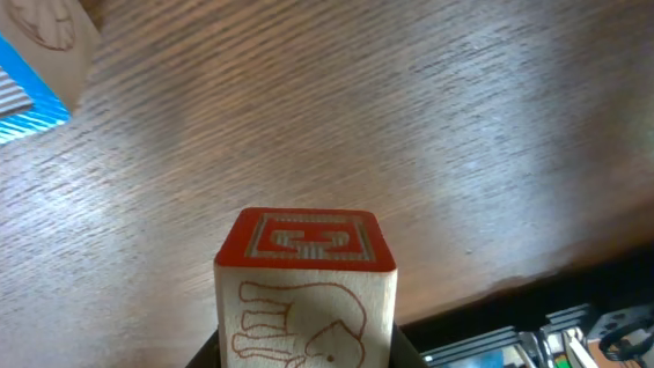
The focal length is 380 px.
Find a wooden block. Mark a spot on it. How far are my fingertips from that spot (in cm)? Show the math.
Where the fingertips would meet: pixel (292, 342), depth ≈ 9.5 cm
Wooden block: pixel (307, 273), depth ≈ 6.0 cm
Ahead = object depth - fingertip depth = 6.0 - 9.5 = -3.5 cm
Right of the fingertips ≈ 0.3 cm
Down from the fingertips ≈ -2.3 cm
Straight-line distance = √(ahead² + right² + down²) = √((-3.5)² + 0.3² + (-2.3)²) = 4.2 cm
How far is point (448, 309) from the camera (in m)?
0.257
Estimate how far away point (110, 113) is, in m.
0.100
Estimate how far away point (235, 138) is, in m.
0.113
